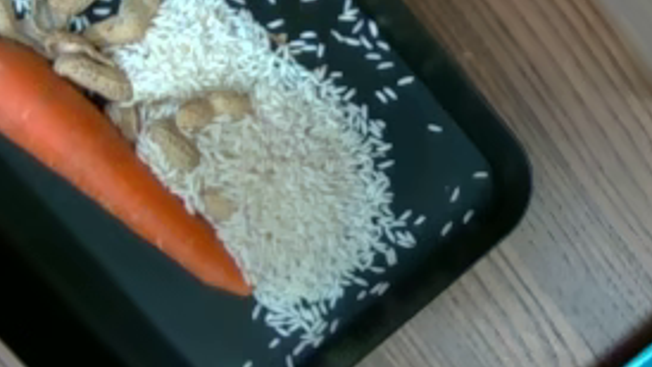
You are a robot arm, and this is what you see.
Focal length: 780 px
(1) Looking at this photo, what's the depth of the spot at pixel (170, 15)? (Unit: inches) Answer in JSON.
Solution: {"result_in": 13}
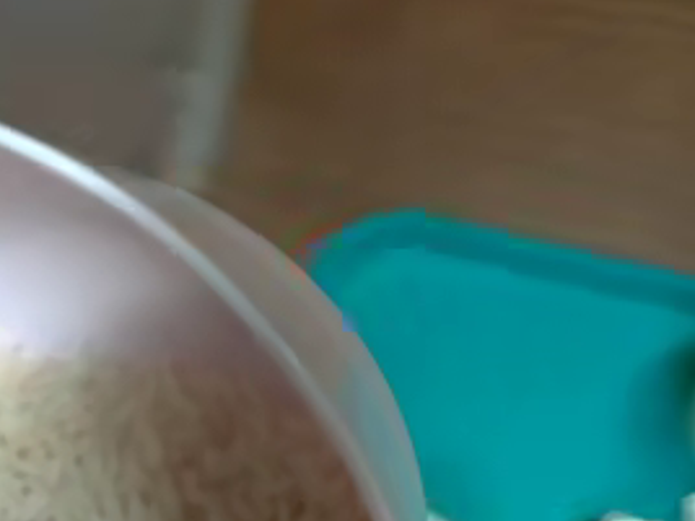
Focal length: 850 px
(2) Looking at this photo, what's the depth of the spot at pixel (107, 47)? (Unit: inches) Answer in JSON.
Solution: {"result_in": 17}
